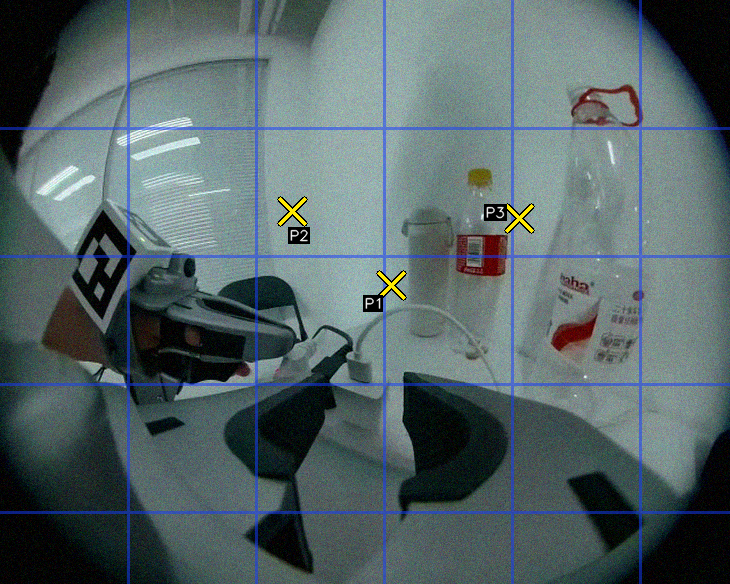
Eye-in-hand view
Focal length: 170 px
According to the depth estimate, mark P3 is 170 millimetres from the camera.
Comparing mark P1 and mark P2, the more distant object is mark P2.
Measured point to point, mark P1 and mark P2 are 856 millimetres apart.
